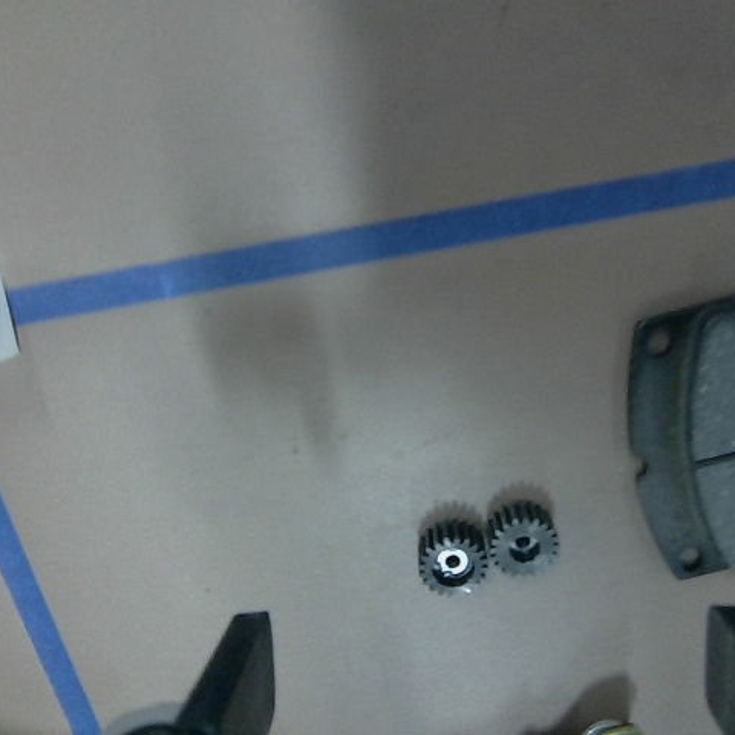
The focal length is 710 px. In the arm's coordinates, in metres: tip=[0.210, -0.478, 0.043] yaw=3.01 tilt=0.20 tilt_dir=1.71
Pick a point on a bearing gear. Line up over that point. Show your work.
Bearing gear: pixel (522, 541)
Spot straight below the gripper: (458, 492)
Gap right in the image ≈ 0.020 m
Gap up in the image ≈ -0.015 m
Image right, in the arm's axes = (cos(yaw), sin(yaw)) = (cos(3.01), sin(3.01)) = (-0.991, 0.131)
Image up, in the arm's axes = (-sin(yaw), cos(yaw)) = (-0.131, -0.991)
Move = gap right · image right + gap up · image up = 0.020 · (-0.991, 0.131) + (-0.015) · (-0.131, -0.991) = (-0.018, 0.017) m
Goal = tip + move = (0.210, -0.478) + (-0.018, 0.017) = (0.192, -0.461) m
Distance to move = √((-0.018)² + 0.017²) = 0.025 m
Lined up to begin with (within 0.02 m)? 0.025 ≥ 0.02, so no
